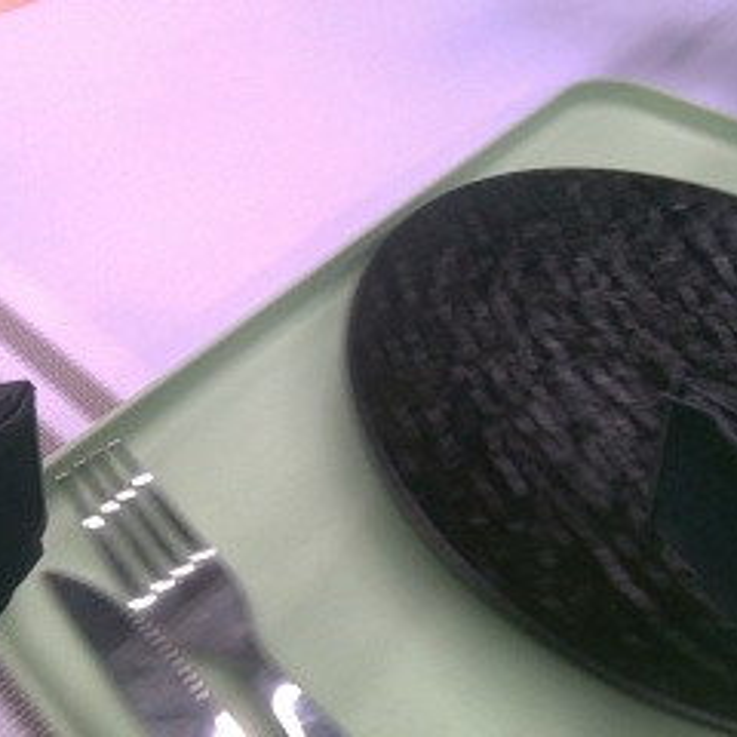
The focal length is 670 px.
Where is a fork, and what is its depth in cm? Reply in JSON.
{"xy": [170, 569], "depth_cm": 18.2}
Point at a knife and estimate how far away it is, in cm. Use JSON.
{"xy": [164, 692], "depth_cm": 16.1}
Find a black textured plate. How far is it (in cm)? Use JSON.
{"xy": [572, 287], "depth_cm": 24.3}
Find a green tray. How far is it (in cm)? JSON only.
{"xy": [391, 643], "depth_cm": 17.0}
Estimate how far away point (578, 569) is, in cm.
17.4
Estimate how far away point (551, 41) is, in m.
0.405
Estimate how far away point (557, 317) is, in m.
0.234
